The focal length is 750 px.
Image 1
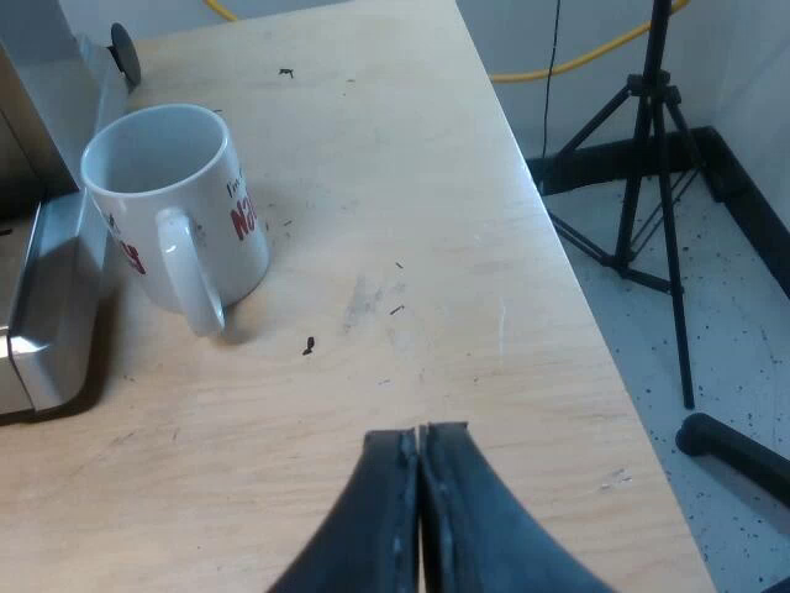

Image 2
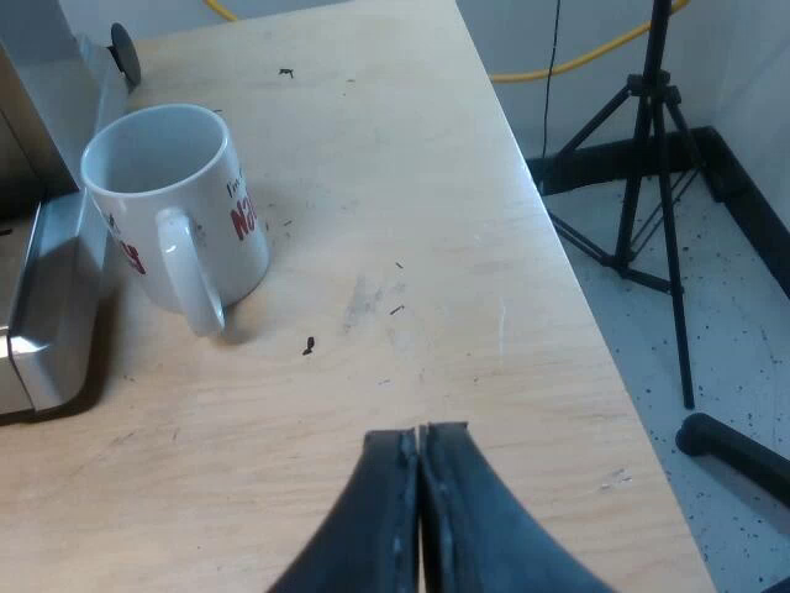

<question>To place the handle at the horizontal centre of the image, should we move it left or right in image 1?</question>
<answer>right</answer>
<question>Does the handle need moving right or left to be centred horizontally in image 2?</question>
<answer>right</answer>
